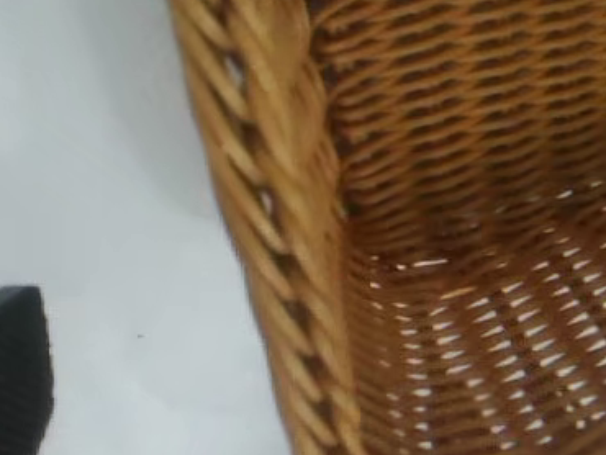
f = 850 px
the point at column 375, row 416 depth ... 20.3 cm
depth reading for the point at column 95, row 429 ... 26.8 cm
camera depth of the point at column 285, row 298 ... 15.1 cm
camera depth of the point at column 369, row 238 ... 24.3 cm
deeper object, the point at column 49, row 411 vs the point at column 425, row 203 ... the point at column 425, row 203
